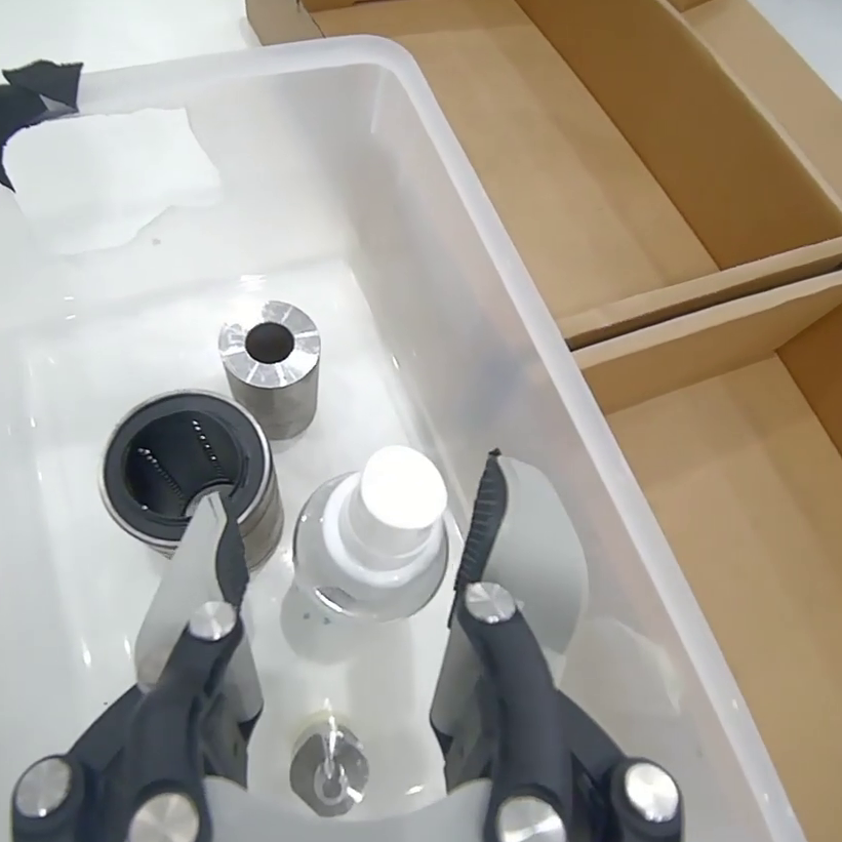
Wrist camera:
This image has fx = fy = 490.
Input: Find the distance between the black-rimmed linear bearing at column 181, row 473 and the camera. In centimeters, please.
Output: The camera is 18.6 centimeters from the black-rimmed linear bearing at column 181, row 473.
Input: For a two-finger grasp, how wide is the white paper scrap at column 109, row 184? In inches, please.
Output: Something like 1.9 inches.
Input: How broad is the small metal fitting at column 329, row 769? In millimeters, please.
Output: 33 millimeters wide.
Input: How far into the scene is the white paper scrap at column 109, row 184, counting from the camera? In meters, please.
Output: The white paper scrap at column 109, row 184 sits about 0.181 meters away.
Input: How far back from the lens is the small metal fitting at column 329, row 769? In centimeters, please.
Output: It's 18.6 centimeters away.
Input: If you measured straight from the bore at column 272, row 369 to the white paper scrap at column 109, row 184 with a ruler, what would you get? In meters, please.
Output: ~0.095 meters
